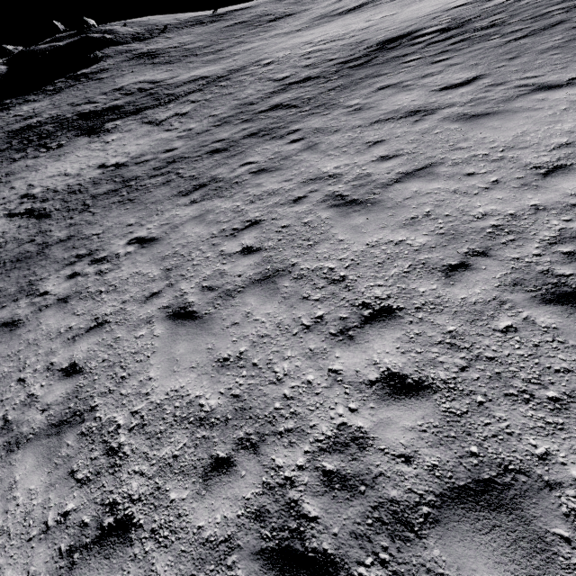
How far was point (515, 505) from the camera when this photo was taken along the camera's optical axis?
2398 millimetres

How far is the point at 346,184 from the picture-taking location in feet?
22.4

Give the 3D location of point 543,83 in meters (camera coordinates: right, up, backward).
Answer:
(6.31, 5.07, -7.12)

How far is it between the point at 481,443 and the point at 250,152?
35.4 ft

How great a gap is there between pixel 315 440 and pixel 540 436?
2126 millimetres

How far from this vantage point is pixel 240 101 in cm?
1669

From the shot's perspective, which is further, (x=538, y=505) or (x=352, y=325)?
(x=352, y=325)

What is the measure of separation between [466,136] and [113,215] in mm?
11298

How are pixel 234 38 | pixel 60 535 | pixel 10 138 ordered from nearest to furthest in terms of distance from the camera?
pixel 60 535 < pixel 10 138 < pixel 234 38

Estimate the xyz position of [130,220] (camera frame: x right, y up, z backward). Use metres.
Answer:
(-5.38, 2.30, -9.86)

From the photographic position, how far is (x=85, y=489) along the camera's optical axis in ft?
12.3

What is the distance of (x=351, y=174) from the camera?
23.4 feet

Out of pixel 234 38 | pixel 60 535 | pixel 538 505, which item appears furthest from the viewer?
pixel 234 38

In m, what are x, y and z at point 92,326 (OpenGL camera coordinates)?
(-4.27, -0.83, -6.28)

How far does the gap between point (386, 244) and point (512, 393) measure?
284 centimetres

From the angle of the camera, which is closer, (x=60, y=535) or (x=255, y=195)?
(x=60, y=535)

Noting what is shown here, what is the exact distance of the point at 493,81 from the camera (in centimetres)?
809

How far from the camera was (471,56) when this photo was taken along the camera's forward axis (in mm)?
10047

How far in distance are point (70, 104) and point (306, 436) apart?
131 feet

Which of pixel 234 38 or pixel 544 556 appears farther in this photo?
pixel 234 38

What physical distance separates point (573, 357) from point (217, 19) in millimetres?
69451

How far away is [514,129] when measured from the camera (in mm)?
6145

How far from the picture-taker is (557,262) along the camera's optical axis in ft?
12.3
